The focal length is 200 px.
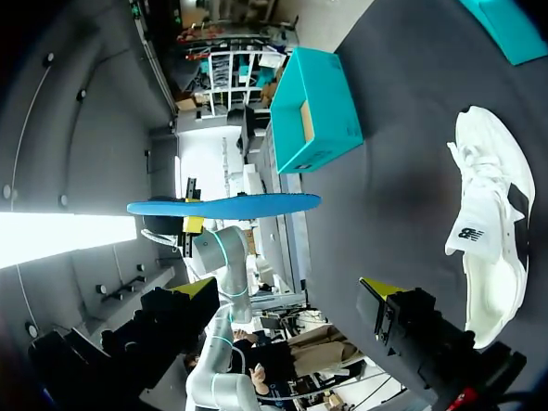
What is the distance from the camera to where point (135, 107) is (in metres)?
3.16

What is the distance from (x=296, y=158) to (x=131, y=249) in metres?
4.13

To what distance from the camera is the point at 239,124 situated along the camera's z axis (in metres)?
4.46

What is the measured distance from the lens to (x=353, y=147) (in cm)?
46.8

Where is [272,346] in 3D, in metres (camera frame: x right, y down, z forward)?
(-0.036, 1.079, 1.215)

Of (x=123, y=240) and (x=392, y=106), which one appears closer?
(x=392, y=106)

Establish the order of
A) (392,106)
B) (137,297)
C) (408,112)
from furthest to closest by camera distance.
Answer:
1. (137,297)
2. (392,106)
3. (408,112)

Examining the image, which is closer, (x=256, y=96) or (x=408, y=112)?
(x=408, y=112)

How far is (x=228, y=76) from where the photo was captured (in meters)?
3.09

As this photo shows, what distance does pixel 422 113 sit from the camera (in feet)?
0.79

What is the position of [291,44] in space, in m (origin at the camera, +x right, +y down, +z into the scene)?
(0.220, -2.616, 2.348)

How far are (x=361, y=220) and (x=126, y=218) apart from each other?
2.54m

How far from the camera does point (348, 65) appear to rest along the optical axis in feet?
1.32

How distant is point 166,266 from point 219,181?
104.41 inches

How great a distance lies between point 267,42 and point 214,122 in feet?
8.92

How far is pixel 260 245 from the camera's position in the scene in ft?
14.37

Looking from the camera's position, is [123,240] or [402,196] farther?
[123,240]

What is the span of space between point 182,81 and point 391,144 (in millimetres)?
3613

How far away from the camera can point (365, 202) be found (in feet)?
1.49

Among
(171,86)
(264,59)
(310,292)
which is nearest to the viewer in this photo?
(310,292)

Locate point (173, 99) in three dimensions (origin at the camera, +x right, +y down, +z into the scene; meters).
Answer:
(-2.626, -2.708, 4.011)

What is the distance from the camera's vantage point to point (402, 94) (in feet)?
0.88

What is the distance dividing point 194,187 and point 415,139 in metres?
0.41
